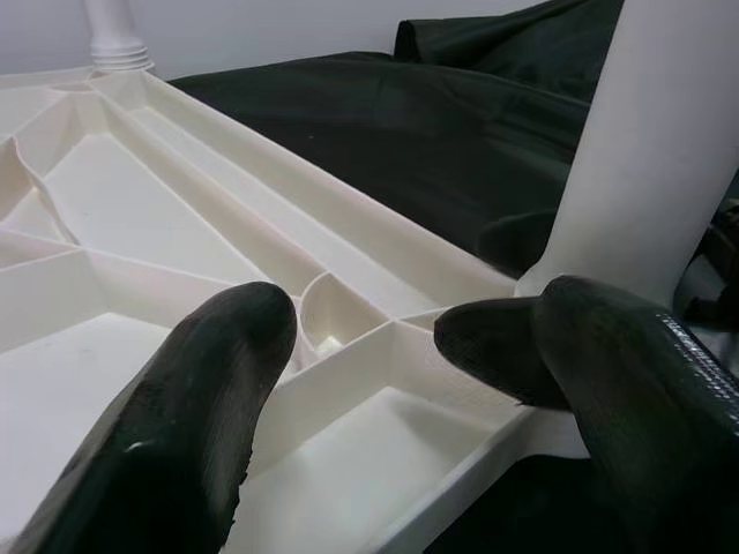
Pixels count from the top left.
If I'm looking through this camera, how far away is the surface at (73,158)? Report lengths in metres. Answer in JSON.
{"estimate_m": 0.326}

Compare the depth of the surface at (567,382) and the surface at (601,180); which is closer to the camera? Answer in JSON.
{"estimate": "surface at (567,382)"}

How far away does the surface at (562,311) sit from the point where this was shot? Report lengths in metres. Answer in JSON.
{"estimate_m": 0.088}

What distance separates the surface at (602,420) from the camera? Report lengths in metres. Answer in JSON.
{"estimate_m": 0.076}

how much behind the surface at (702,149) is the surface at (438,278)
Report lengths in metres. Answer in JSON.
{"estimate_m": 0.098}

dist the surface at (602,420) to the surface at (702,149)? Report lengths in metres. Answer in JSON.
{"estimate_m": 0.071}

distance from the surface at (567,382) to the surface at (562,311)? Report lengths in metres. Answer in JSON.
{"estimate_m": 0.014}

